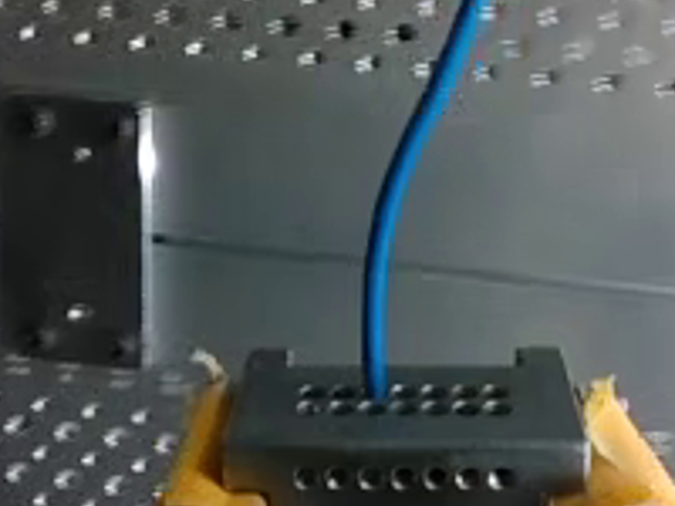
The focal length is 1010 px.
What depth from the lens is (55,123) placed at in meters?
0.367

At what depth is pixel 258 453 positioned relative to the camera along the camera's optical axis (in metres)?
0.114

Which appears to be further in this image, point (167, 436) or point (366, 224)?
point (167, 436)

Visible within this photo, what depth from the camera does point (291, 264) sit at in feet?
1.202

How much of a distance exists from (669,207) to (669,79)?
0.042 metres

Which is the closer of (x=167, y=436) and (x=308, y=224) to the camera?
(x=308, y=224)

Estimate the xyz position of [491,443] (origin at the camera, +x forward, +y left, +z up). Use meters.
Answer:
(0.112, -0.017, -0.021)

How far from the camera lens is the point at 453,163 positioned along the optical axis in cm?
34.9

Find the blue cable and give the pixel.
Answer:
(379, 285)

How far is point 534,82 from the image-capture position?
339 millimetres

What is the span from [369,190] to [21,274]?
0.441 ft

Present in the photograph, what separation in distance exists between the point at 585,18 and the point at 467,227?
79mm

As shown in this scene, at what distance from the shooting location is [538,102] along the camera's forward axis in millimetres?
339

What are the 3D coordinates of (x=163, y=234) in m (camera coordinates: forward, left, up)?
(0.373, 0.063, 0.007)

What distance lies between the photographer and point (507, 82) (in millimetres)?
339

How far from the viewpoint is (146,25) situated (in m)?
0.357

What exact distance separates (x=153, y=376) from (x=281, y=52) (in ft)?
0.428

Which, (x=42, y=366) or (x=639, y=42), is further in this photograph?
(x=42, y=366)
